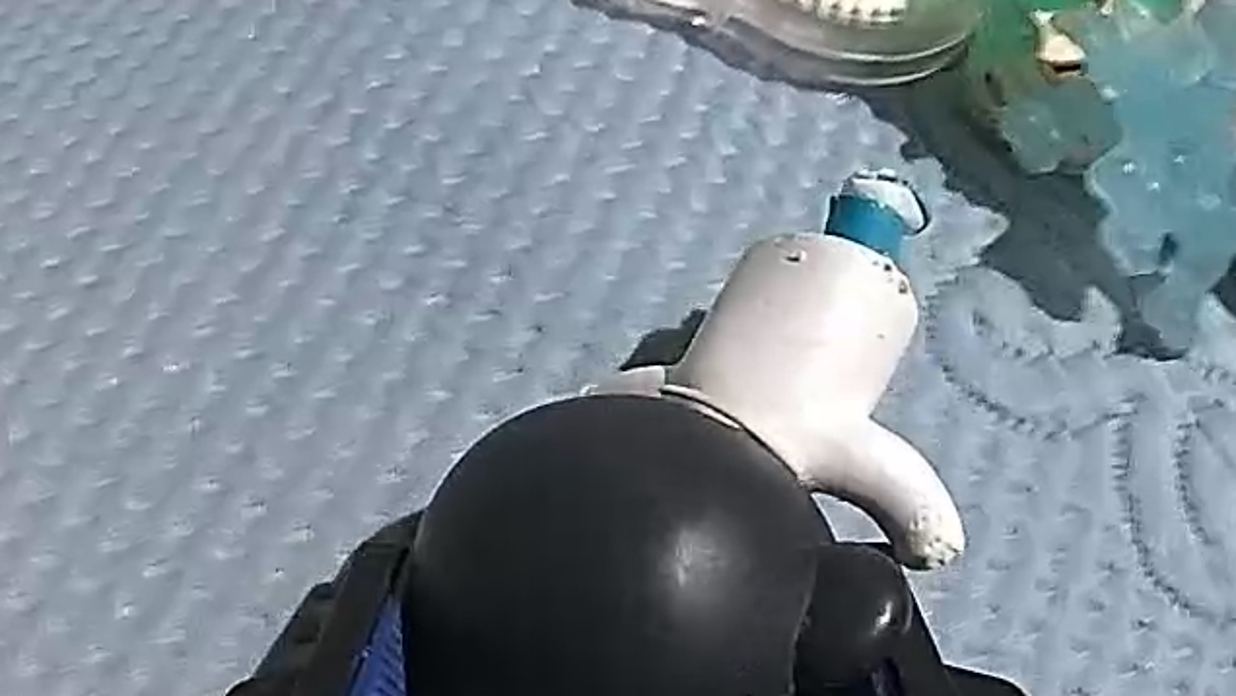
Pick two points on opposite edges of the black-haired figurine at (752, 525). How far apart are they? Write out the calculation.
Physical span ≈ 3.5 cm
Edge pixels: (602, 383), (885, 651)
Apparent span = sqrt((885 - 602)^2 + (651 - 383)^2) = 390 px
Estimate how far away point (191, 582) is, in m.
0.12
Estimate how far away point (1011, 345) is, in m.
0.15
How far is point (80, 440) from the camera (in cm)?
13.4
